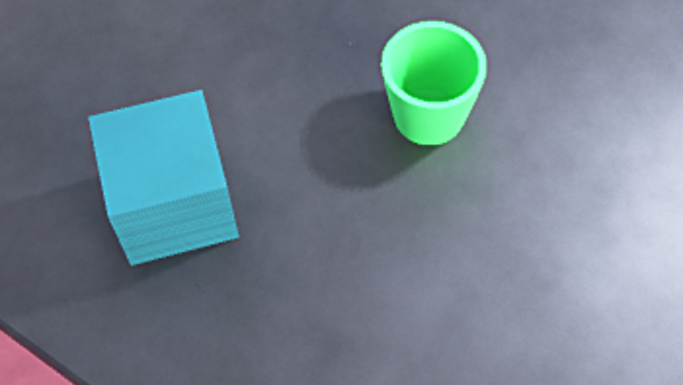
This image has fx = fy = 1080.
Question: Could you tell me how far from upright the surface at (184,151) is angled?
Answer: 90 degrees

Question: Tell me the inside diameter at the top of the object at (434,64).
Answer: 51 millimeters

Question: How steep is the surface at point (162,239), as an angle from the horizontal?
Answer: 90 degrees

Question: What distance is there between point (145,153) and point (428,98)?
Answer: 179 millimeters

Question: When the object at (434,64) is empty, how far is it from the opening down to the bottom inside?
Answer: 51 millimeters

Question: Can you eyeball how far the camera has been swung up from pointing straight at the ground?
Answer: 27 degrees

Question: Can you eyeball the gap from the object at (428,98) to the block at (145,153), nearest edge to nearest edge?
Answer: 99 millimeters

